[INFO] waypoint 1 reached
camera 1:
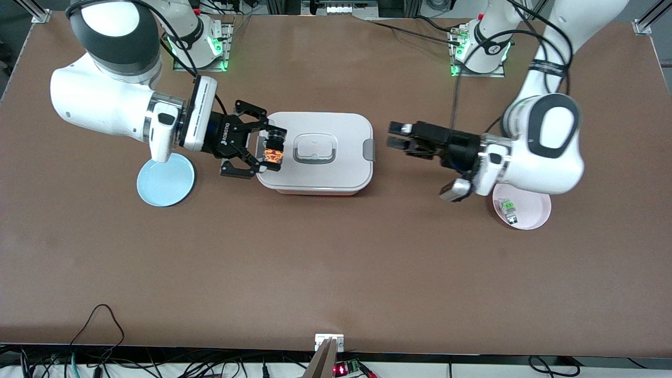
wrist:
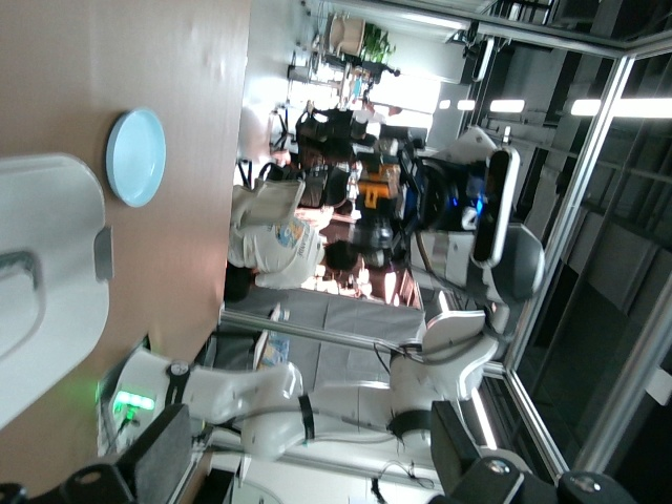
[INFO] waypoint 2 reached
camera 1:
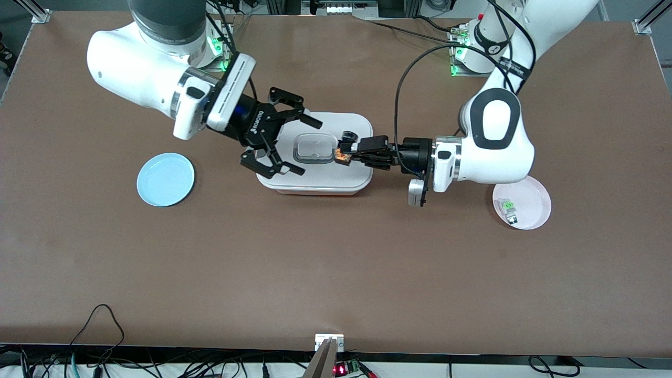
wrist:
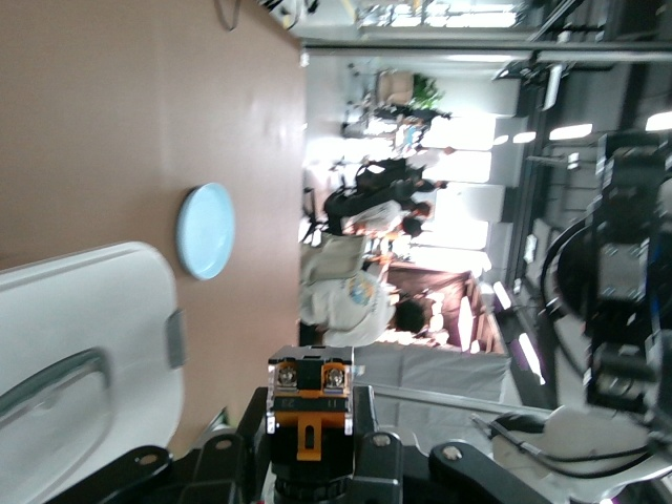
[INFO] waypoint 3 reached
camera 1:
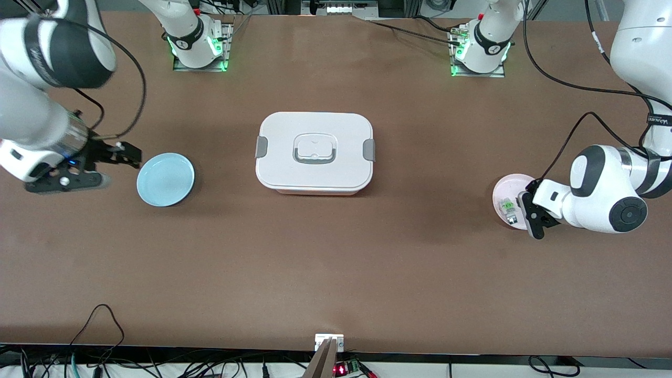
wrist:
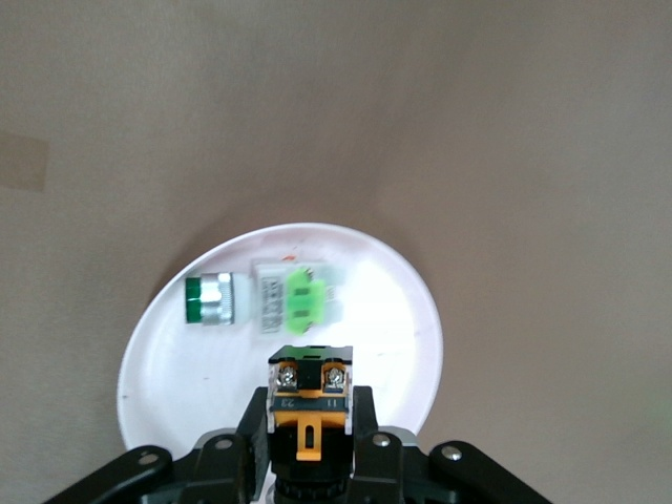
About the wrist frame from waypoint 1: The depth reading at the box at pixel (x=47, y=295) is 408 mm.
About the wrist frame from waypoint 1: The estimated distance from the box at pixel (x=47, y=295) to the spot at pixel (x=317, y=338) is 1409 mm.
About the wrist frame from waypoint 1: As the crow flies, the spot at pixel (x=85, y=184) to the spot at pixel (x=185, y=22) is 598 mm.
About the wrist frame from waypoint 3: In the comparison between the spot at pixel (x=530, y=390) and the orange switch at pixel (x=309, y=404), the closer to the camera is the orange switch at pixel (x=309, y=404).
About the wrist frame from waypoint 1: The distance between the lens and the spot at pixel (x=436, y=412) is 142 mm.
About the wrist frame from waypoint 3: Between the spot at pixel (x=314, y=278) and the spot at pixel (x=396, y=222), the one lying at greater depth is the spot at pixel (x=396, y=222).
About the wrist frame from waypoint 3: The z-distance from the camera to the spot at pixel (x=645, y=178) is 315 mm.
